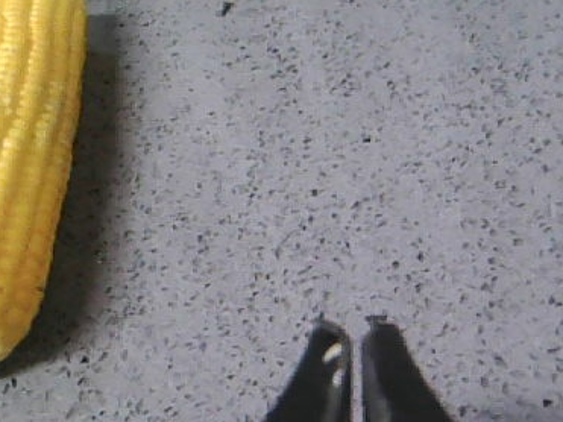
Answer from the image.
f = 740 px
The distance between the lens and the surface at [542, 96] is 9.6in.
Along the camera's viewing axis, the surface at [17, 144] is 9.2in out.
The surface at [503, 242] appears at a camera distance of 8.5in.
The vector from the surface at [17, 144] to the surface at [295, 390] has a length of 6.5in.
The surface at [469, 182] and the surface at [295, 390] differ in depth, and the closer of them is the surface at [295, 390].
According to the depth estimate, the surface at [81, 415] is 8.5in from the camera.
